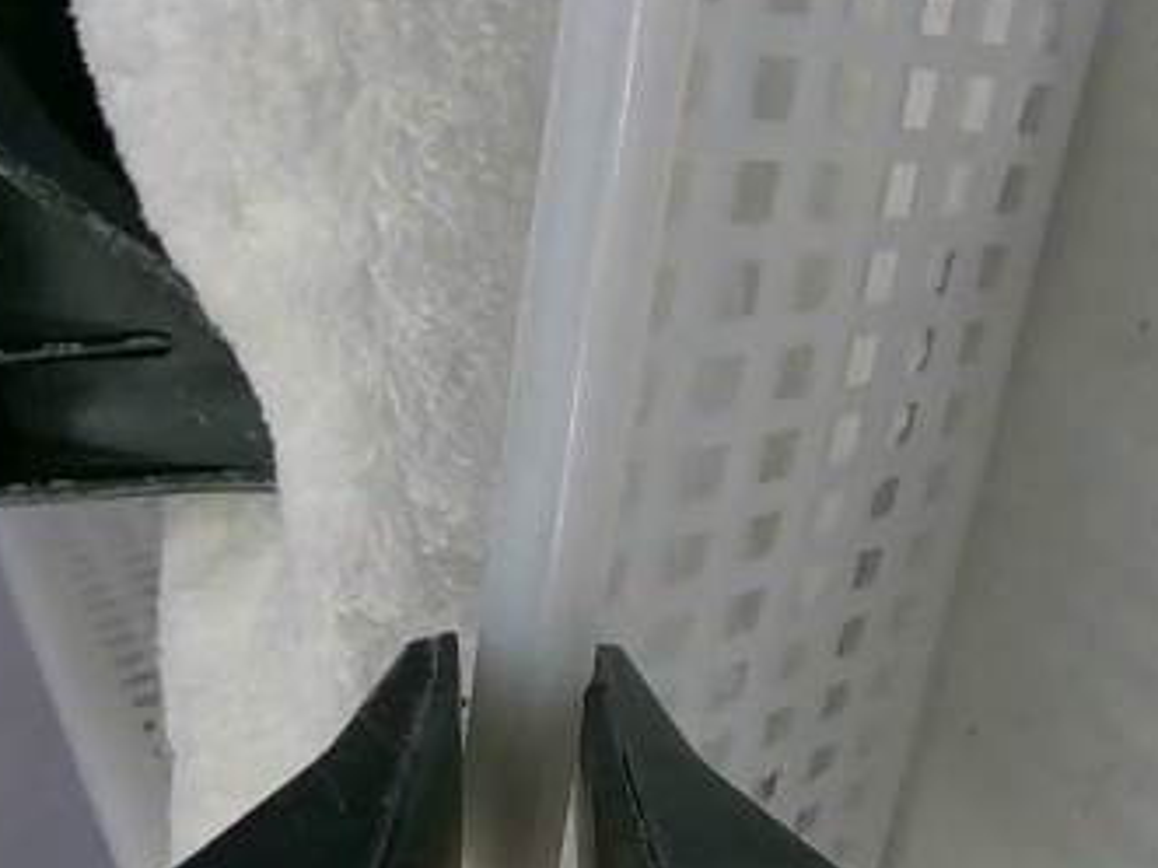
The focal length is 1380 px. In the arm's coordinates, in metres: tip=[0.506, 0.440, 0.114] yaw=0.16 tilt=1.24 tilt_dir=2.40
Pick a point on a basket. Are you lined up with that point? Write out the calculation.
Basket: pixel (893, 344)
Spot straight below the gripper: (741, 651)
Offset right in the picture ≈ 0.000 m
Offset up in the picture ≈ 0.037 m
Picture right, in the arm's axes = (cos(yaw), sin(yaw)) = (cos(0.16), sin(0.16)) = (0.987, 0.159)
Picture up, in the arm's axes = (-sin(yaw), cos(yaw)) = (-0.159, 0.987)
Move = offset right × picture right + offset up × picture up = 0.000 × (0.987, 0.159) + 0.037 × (-0.159, 0.987) = (-0.006, 0.037) m
New position = tip + move = (0.506, 0.440) + (-0.006, 0.037) = (0.500, 0.477) m
Distance to move = √((-0.006)² + 0.037²) = 0.037 m
Lined up (within 0.02 m)? 0.037 ≥ 0.02, so no
